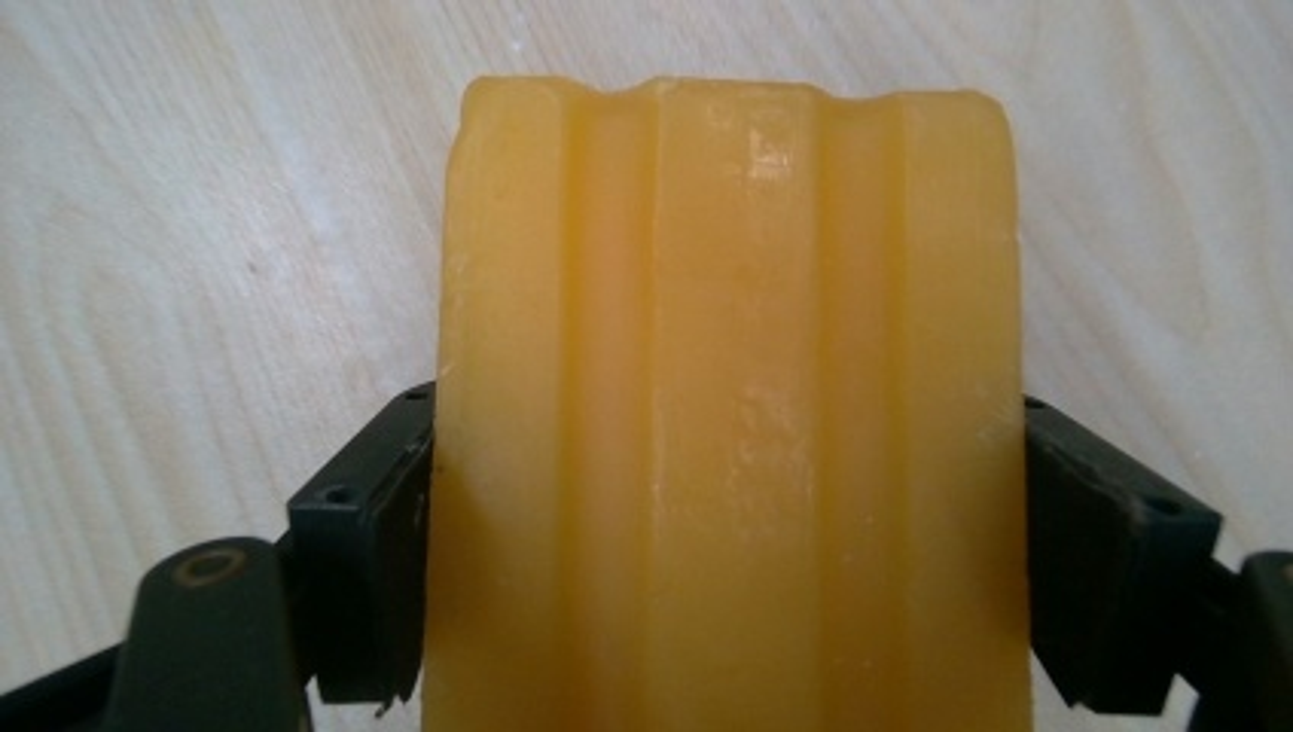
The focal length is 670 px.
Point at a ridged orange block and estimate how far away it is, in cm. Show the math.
Position in the image: (727, 413)
Endpoints: (437, 404), (1020, 404)
Size in the image = 1020 - 437 = 583 px
Physical size ≈ 6.9 cm
Distance from the camera = focal length · physical size / size in the image = 670 · 6.9 / 583 = 7.9 cm
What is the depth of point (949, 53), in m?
0.121
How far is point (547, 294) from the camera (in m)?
0.077
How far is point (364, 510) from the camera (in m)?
0.064
